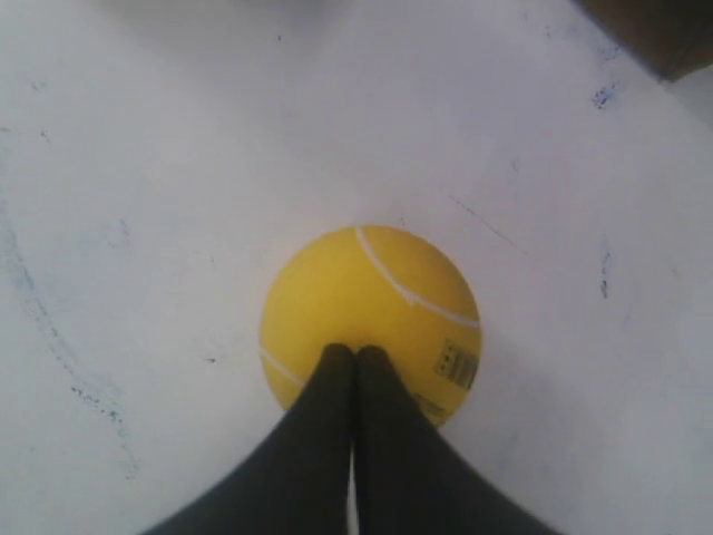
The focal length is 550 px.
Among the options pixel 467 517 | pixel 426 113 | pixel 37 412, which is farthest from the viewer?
pixel 426 113

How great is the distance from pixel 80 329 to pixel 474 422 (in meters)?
0.122

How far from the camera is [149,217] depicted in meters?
0.153

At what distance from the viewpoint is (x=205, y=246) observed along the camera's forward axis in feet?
0.516

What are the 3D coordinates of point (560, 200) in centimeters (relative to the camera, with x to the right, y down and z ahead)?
(7.1, -1.5, 18.9)

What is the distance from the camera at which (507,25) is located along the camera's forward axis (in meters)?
0.184

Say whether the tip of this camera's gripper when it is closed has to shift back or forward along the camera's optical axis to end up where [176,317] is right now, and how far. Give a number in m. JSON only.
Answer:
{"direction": "forward", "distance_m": 0.035}

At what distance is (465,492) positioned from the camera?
6.8 centimetres

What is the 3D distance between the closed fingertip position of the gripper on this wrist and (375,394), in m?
0.027

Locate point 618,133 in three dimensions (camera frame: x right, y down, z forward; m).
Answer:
(0.093, -0.039, 0.195)

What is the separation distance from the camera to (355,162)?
169 mm

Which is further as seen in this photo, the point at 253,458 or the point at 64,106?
the point at 64,106

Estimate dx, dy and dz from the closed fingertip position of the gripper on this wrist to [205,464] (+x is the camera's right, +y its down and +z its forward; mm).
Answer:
(-42, 31, 37)

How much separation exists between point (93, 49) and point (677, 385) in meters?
0.221

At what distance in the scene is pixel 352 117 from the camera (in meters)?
0.169

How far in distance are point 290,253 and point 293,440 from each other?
0.291ft

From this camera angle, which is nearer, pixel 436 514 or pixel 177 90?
pixel 436 514

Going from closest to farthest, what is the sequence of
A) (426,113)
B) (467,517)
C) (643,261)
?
(467,517) → (426,113) → (643,261)

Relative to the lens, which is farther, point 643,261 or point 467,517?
point 643,261

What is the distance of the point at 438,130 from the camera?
17.7cm

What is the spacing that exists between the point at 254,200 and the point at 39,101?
2.39 inches

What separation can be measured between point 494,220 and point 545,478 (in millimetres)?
89

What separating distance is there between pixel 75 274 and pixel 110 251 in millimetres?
11

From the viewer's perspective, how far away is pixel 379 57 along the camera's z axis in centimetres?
17.2

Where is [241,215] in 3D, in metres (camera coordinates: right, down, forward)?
(-0.033, -0.008, 0.160)

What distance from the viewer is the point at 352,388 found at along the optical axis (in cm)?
9.7

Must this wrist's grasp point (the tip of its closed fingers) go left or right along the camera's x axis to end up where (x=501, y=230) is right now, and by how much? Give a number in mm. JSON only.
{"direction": "right", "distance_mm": 49}
